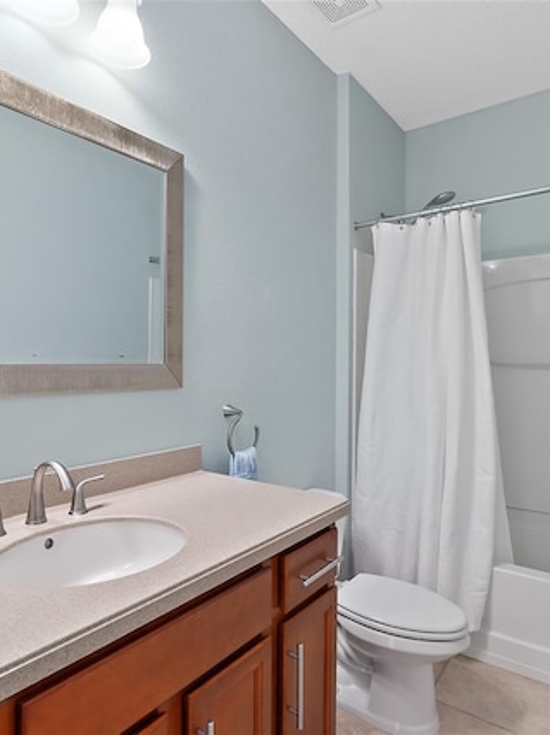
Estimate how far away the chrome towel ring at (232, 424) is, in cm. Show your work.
Edges: (226, 403), (234, 455)
Physical size ~ 18.6 cm
Size in the image = sqrt((234 - 226)**2 + (455 - 403)**2) = 53 px
Focal length ~ 470 px
Distance = focal length * physical size / size in the image = 470 * 18.6 / 53 = 164.9 cm
